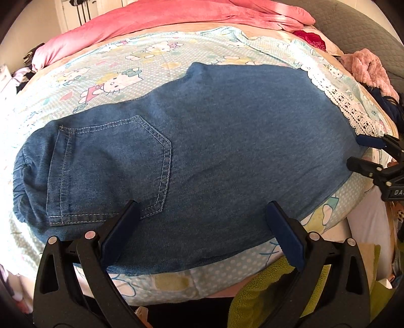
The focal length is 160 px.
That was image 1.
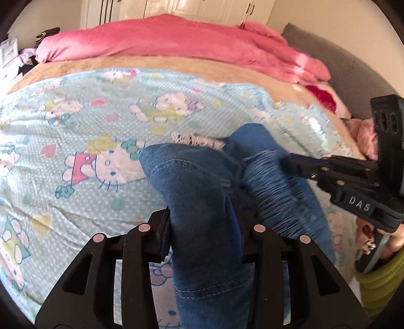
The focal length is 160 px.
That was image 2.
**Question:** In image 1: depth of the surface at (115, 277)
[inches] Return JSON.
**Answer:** {"result_in": 3.4}

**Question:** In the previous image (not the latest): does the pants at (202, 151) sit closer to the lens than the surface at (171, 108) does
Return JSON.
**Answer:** {"result": true}

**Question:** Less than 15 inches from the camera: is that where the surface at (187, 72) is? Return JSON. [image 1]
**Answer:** {"result": true}

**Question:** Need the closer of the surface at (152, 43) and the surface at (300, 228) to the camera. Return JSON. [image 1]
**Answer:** {"result": "surface at (300, 228)"}

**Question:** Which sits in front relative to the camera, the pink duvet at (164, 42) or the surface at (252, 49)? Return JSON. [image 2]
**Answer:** {"result": "pink duvet at (164, 42)"}

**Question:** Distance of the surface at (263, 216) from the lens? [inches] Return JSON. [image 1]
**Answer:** {"result_in": 4.3}

